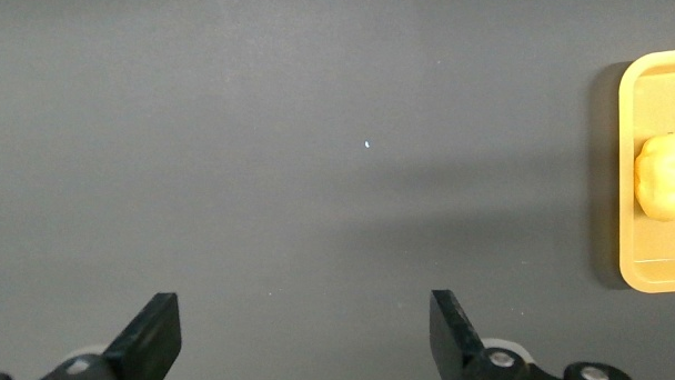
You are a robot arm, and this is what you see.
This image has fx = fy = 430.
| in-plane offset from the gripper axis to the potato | 34.9 centimeters to the right, 1.7 centimeters up |
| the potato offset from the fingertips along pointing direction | 27.6 centimeters |
